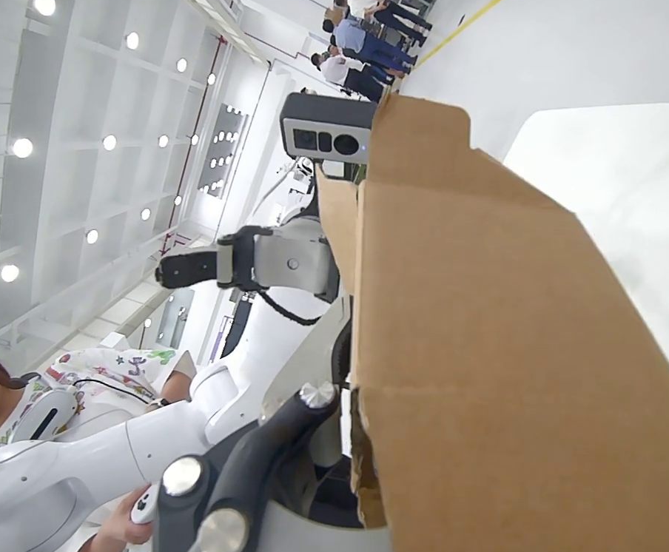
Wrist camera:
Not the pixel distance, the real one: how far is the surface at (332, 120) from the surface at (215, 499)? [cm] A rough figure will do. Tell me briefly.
It comes to 23 cm.
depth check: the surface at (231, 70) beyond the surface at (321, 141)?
Yes
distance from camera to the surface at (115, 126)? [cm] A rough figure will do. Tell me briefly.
It's 547 cm away.
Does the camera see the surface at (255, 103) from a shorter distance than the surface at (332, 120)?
No
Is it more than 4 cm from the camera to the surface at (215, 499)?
Yes
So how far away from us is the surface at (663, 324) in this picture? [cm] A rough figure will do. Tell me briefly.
Maybe 22 cm.
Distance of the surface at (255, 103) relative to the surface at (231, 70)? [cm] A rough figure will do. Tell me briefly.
77 cm
